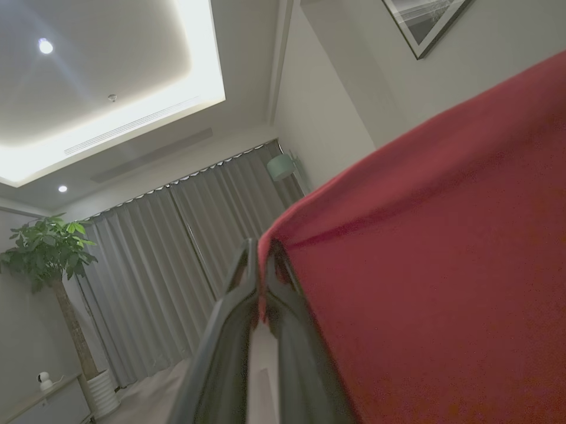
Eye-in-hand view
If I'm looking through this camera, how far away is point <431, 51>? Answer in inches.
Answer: approx. 59.1 in
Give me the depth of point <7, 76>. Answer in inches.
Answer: approx. 69.7 in
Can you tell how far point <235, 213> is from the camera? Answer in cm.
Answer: approx. 355.6 cm
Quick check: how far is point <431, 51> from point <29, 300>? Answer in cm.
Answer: approx. 352.0 cm
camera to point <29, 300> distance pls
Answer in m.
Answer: approx. 2.346 m
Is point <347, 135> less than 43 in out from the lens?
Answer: no
